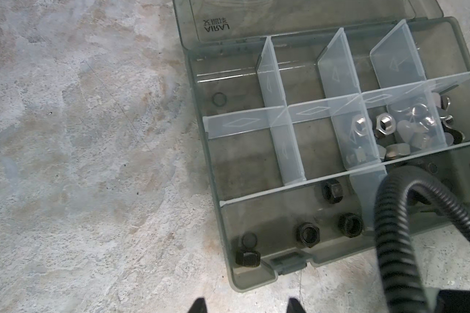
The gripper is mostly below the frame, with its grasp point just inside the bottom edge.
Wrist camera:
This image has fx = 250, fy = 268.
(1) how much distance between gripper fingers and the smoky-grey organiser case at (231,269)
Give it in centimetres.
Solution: The smoky-grey organiser case at (231,269) lies roughly 10.4 centimetres from the fingertips.
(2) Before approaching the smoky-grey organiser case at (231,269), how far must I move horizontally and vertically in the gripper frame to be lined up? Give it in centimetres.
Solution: In the gripper's own frame, pointing the fingers straight at the smoky-grey organiser case at (231,269) calls for a shift of 1.0 centimetres to the left and 6.6 centimetres down.
